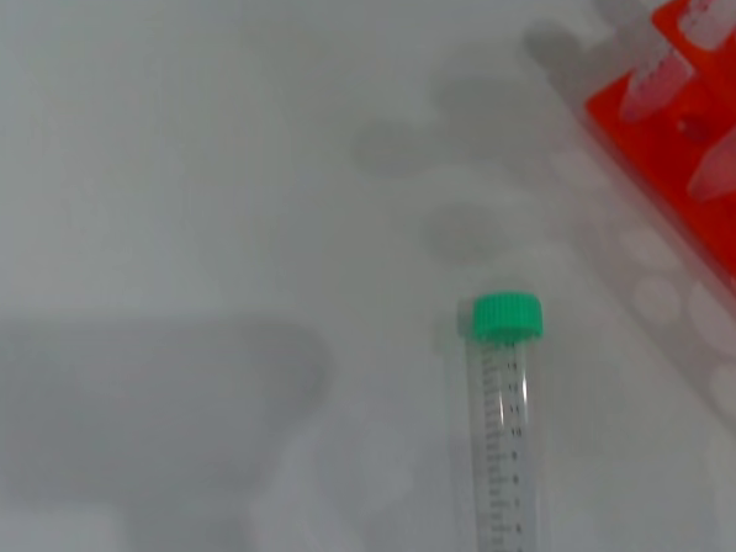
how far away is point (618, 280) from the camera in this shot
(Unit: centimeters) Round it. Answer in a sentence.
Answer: The range from the camera to point (618, 280) is 25 cm.
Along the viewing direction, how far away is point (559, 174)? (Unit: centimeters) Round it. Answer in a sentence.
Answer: From the lens, point (559, 174) is about 26 cm away.
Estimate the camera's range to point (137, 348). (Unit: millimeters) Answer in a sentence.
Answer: From the viewpoint of this photo, point (137, 348) is 216 mm away.
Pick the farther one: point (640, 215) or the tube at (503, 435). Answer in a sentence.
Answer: Between point (640, 215) and the tube at (503, 435), the one lying at greater depth is point (640, 215).
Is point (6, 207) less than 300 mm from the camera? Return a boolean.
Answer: True
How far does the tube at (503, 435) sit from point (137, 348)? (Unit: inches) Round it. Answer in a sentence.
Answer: Between point (137, 348) and the tube at (503, 435), the distance is 4 in.
